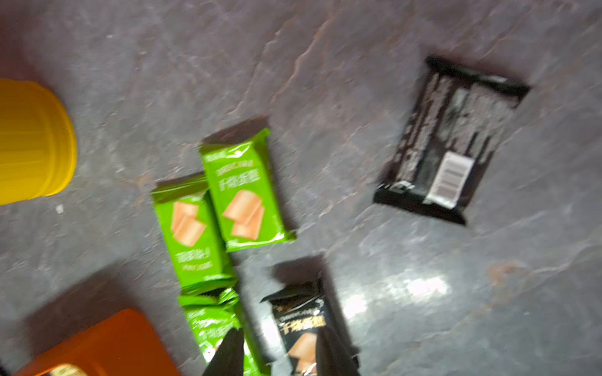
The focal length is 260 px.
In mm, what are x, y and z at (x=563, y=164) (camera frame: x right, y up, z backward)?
(143, 12, -161)

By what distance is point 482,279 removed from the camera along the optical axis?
17.7cm

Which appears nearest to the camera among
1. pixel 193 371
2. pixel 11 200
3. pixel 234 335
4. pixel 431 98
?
pixel 234 335

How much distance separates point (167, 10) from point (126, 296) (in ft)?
0.73

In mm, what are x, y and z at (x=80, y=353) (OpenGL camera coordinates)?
(-164, -115, -177)

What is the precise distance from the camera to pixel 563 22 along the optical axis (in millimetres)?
150

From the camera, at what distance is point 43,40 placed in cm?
19.4

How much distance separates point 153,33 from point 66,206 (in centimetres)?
16.4

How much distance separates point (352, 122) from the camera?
0.17 metres

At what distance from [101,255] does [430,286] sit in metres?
0.27

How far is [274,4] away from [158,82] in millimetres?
97

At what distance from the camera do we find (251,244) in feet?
0.59

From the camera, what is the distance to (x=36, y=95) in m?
0.18

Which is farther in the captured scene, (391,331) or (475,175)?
(391,331)

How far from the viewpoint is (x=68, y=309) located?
9.45 inches

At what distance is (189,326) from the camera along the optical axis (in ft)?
0.72

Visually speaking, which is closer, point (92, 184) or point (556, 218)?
point (556, 218)

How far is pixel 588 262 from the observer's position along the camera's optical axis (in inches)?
6.57

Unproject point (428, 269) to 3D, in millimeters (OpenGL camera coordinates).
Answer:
(82, -50, -181)

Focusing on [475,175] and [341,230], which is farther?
[341,230]

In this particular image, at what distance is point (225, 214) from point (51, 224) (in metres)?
0.19

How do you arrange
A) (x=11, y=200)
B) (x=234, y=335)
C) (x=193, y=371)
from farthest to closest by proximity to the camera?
(x=193, y=371), (x=11, y=200), (x=234, y=335)

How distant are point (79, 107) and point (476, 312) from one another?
32.4 centimetres
